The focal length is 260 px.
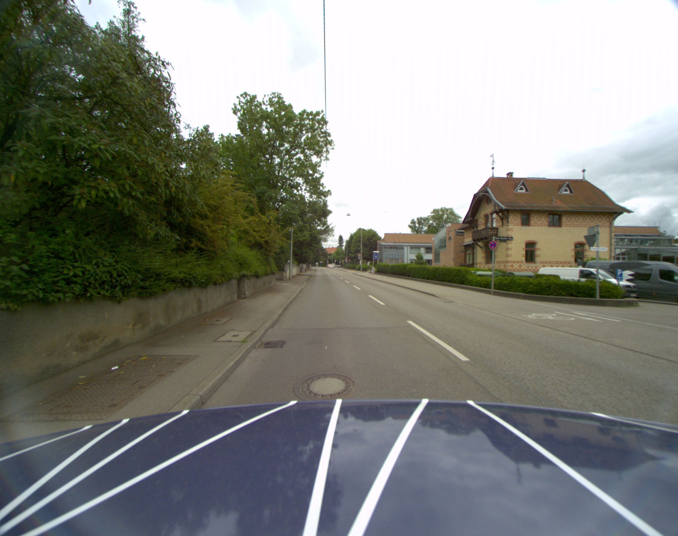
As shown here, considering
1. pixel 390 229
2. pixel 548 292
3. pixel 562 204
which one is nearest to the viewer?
pixel 548 292

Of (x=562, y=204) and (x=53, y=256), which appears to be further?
(x=562, y=204)

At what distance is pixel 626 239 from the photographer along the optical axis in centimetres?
3929

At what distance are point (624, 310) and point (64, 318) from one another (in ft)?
46.8

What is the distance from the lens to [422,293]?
1267 cm

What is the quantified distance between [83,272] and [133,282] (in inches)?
34.8

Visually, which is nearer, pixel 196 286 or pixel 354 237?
pixel 196 286

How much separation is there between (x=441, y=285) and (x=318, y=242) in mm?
23504

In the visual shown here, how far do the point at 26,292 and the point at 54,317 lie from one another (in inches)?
20.5

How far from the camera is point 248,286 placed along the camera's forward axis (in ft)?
36.9

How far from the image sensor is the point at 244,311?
8.55m

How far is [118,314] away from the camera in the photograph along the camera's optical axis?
4.29m

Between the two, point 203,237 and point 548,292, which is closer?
point 203,237

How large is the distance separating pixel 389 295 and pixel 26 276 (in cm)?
1024

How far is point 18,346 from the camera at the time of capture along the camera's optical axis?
287 cm

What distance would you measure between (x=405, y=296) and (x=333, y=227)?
92.8 ft

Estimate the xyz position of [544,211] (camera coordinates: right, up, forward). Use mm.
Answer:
(19819, 5396, 24746)

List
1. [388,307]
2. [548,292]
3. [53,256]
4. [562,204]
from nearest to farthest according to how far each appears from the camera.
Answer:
[53,256] < [388,307] < [548,292] < [562,204]

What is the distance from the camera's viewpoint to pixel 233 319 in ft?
24.0

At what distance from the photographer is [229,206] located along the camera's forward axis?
6.86 metres

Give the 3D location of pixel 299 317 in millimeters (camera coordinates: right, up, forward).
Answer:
(-1306, -1617, 8276)

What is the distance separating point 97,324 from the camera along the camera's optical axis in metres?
3.88

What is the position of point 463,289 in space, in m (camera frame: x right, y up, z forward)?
(6.59, -1.16, 13.51)
